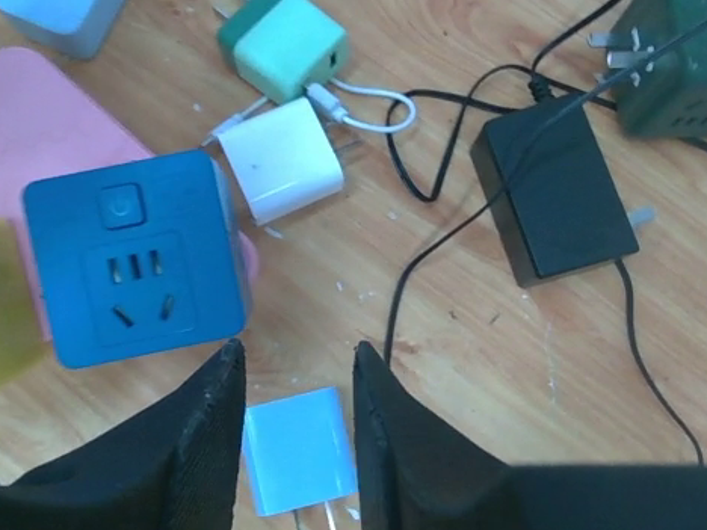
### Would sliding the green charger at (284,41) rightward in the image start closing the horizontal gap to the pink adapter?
no

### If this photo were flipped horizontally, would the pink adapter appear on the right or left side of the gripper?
right

